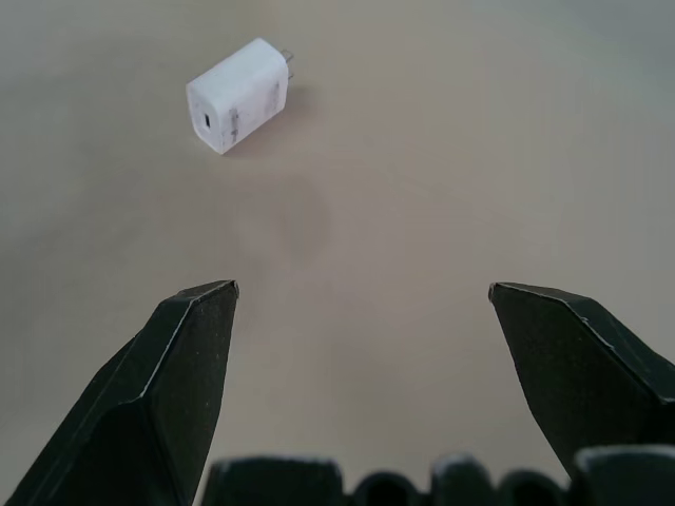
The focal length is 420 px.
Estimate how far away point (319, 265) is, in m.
0.211
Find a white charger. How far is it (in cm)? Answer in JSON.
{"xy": [239, 94], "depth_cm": 20.2}
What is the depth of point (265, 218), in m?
0.218
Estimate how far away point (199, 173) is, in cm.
22.0
